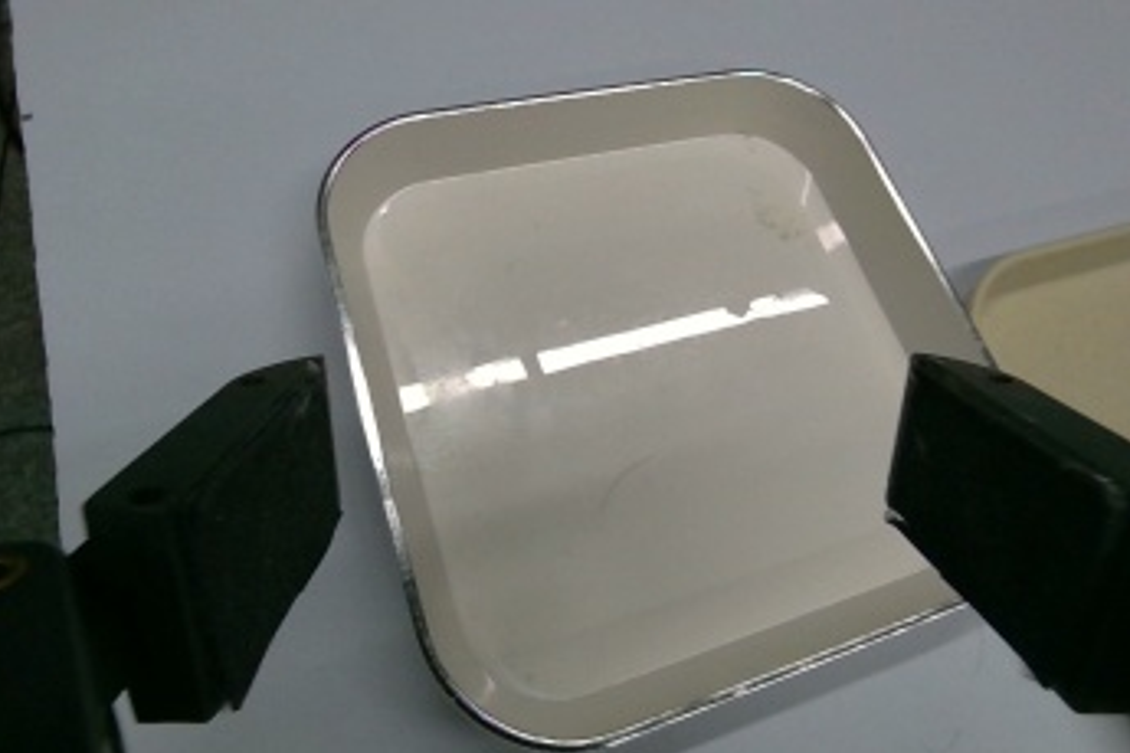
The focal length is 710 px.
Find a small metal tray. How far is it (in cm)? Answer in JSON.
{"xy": [643, 293], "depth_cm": 18.9}
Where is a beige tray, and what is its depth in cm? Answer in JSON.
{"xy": [1118, 312], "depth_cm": 20.8}
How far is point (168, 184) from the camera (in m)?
0.18
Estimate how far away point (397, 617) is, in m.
0.15
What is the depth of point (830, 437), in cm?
18.2
